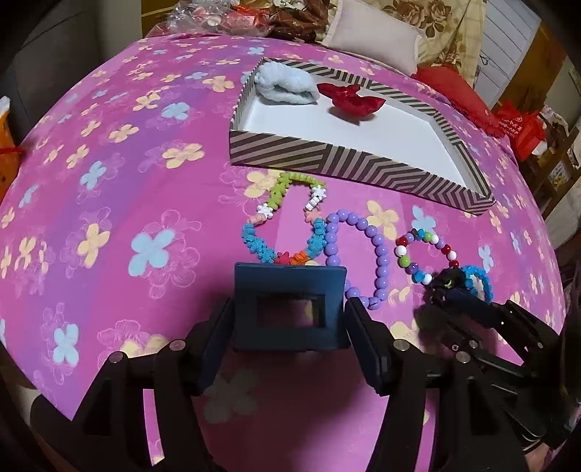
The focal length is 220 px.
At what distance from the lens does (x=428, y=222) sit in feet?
0.66

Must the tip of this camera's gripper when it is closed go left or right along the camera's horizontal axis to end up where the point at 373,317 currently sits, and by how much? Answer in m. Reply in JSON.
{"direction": "right", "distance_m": 0.060}

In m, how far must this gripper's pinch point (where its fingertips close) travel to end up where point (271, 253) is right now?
0.04

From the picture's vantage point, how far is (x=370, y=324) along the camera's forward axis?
9.1 cm

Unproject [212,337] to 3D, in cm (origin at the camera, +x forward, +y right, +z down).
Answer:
(8.3, -3.2, 3.9)

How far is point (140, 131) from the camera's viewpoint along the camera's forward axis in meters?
0.19

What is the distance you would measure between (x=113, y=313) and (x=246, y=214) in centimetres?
12.7

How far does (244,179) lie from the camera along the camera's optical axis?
0.18m

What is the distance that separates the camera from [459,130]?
390mm

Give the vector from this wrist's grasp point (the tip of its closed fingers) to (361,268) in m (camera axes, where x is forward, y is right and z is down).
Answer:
(0.033, 0.054, -0.016)

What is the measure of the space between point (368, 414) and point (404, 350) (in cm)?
8.8

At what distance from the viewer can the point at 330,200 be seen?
0.19 metres

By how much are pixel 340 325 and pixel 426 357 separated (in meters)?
0.05

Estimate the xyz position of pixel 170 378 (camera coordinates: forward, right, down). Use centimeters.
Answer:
(5.6, -4.0, 4.5)

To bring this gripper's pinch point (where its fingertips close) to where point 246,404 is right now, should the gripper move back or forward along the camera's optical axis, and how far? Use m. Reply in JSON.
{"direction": "back", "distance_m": 0.022}

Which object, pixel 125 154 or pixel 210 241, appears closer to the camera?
pixel 210 241

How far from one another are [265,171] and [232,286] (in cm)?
10.5

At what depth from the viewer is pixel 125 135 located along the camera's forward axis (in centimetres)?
18.9

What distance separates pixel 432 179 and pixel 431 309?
12.6 centimetres

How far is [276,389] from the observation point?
0.380 ft

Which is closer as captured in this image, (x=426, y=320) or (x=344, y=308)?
(x=344, y=308)

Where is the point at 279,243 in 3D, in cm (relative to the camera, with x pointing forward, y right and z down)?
(16.1, -0.9, 0.0)

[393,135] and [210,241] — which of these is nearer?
[210,241]

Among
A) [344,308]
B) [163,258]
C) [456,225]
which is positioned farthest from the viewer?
[456,225]

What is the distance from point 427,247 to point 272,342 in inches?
6.61

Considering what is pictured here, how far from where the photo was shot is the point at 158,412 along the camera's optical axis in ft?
0.14

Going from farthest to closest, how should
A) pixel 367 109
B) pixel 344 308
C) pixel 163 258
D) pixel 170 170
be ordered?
pixel 367 109 → pixel 170 170 → pixel 163 258 → pixel 344 308
